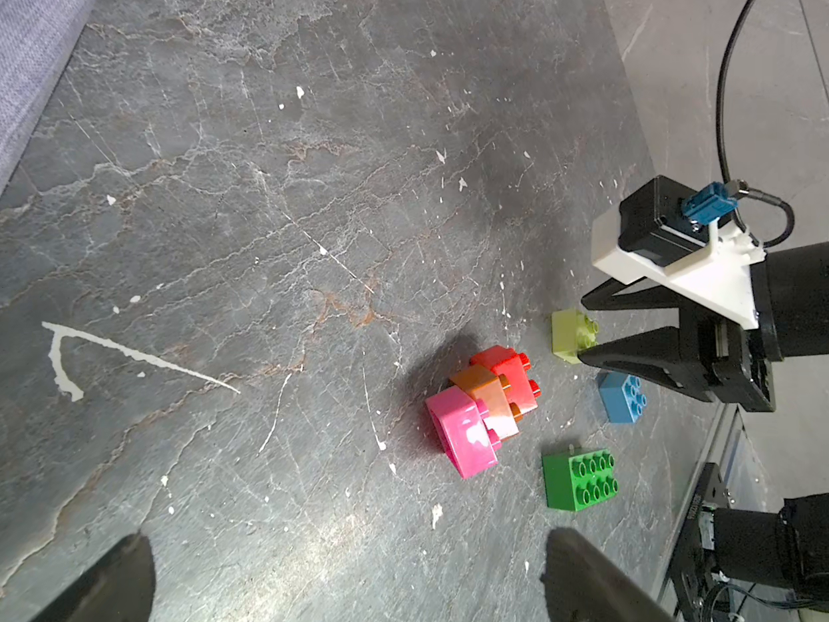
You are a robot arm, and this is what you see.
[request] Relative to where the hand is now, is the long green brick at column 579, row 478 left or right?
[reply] right
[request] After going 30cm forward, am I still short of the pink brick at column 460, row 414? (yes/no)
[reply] no
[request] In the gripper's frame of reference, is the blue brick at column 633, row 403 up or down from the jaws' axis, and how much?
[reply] down by 14.9cm
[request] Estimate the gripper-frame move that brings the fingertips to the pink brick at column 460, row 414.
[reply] right by 5.3cm, down by 5.2cm, forward by 10.9cm
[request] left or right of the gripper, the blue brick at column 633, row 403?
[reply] right
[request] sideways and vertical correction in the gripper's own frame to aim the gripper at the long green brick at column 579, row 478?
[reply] right by 15.5cm, down by 14.3cm
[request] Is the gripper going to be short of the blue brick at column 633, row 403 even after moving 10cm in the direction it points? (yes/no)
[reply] yes
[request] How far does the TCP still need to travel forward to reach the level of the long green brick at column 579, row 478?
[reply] approx. 15.8cm
